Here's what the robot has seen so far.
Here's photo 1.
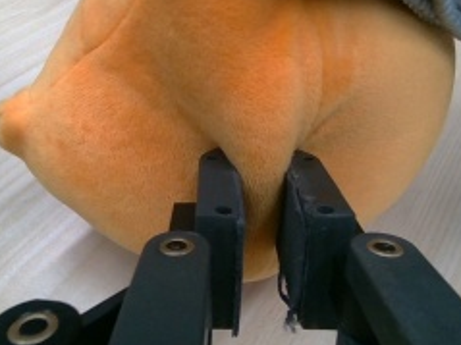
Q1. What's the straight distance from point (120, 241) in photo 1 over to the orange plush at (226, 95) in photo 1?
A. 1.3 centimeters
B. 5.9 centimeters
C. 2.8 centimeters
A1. B.

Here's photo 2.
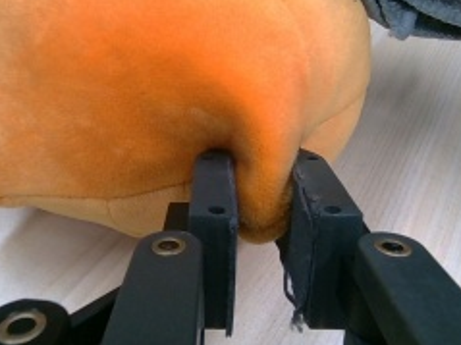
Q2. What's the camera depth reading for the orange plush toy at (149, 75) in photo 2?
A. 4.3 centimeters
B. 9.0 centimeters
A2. B.

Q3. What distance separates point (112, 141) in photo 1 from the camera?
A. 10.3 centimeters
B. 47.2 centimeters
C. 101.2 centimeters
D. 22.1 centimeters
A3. A.

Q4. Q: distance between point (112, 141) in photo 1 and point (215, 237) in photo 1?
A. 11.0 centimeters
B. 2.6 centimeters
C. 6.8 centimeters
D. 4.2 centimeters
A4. D.

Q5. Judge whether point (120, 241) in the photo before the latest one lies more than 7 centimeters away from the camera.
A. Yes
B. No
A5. A.

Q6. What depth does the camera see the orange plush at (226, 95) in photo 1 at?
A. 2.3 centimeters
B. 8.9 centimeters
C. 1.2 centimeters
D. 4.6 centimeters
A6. B.

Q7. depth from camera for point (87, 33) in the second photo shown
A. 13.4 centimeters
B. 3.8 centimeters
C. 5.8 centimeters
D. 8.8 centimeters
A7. D.

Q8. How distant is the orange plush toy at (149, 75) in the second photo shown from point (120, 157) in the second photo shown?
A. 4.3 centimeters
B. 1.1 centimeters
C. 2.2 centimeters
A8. C.

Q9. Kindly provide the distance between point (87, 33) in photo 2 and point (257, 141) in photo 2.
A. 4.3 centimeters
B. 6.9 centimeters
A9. A.

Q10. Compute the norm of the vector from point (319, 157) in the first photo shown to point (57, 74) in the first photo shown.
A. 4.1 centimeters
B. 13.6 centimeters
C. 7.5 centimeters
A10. C.

